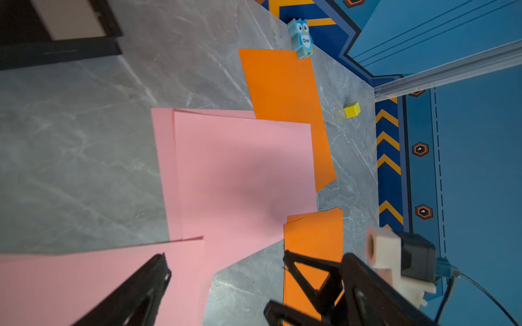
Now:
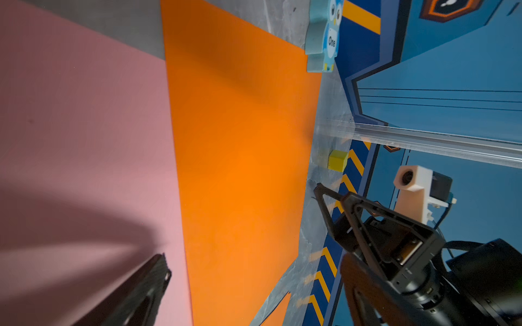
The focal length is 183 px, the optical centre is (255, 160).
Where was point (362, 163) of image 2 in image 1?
[395, 117]
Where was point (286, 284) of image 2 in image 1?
[335, 198]
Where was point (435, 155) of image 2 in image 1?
[460, 81]
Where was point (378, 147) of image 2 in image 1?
[404, 97]
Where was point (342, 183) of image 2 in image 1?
[383, 140]
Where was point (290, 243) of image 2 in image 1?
[325, 163]
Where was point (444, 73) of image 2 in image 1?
[395, 22]
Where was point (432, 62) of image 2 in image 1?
[380, 20]
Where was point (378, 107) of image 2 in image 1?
[380, 64]
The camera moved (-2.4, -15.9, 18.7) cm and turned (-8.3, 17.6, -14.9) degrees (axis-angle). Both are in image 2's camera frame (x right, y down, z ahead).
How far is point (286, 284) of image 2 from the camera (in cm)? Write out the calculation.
In image 1: (335, 198)
Lens distortion: small, but non-square pixels can throw off triangulation
Depth by eye ≈ 33.0 cm
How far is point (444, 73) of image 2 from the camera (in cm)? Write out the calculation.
In image 1: (395, 22)
Lens distortion: small, but non-square pixels can throw off triangulation
Depth by eye ≈ 26.9 cm
